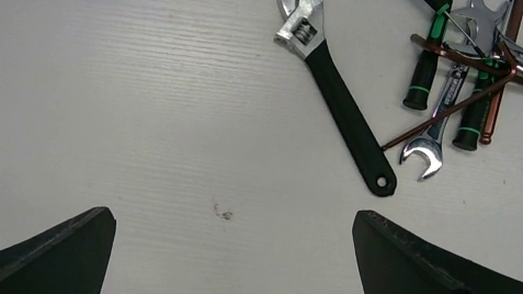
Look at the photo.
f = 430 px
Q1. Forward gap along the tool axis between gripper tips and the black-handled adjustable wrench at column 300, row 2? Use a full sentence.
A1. Counting only the direction the gripper points, the black-handled adjustable wrench at column 300, row 2 is ahead of the jaw tips by 24cm.

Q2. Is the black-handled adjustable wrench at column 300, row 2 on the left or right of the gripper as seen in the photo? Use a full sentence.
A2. Horizontally, the black-handled adjustable wrench at column 300, row 2 is offset from the gripper to the right.

